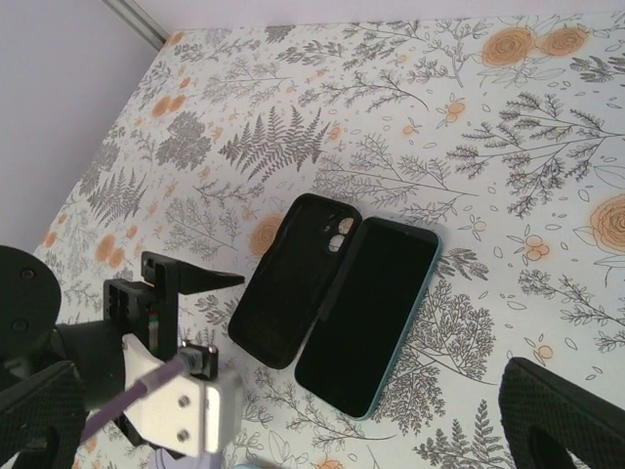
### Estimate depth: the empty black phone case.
Roughly 37cm

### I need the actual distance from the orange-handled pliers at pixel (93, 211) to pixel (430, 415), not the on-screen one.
Not in the image

